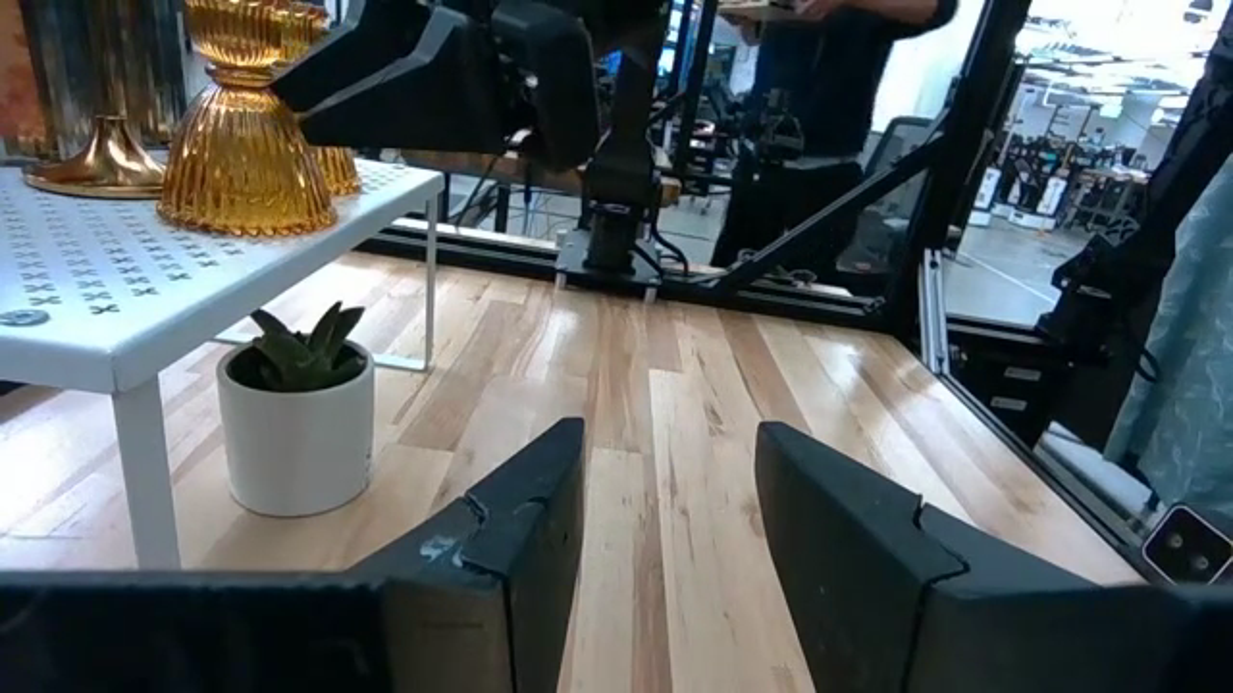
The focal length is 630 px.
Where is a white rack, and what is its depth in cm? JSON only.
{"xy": [135, 289], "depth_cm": 20.2}
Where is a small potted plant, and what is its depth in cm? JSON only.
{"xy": [295, 403], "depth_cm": 31.0}
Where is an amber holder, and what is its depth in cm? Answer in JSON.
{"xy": [247, 143], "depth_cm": 26.0}
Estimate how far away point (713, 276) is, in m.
0.828
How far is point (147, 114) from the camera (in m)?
0.352
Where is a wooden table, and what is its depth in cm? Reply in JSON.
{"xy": [655, 416], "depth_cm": 50.7}
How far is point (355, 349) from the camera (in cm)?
35.0
